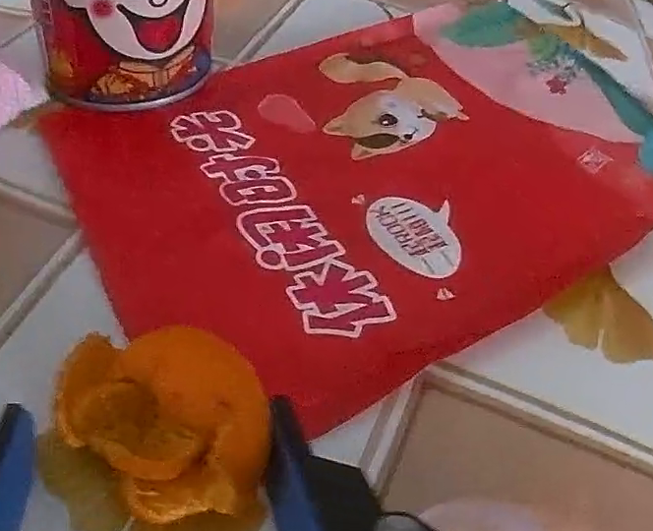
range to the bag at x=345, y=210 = 7.1 inches
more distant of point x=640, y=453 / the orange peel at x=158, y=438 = Point x=640, y=453
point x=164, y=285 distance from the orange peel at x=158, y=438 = 2.0 inches
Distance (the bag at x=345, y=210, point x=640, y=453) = 4.4 inches
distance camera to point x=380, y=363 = 5.8 inches
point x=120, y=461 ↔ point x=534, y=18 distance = 12.5 inches
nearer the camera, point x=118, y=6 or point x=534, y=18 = Point x=118, y=6
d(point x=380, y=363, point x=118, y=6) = 5.0 inches
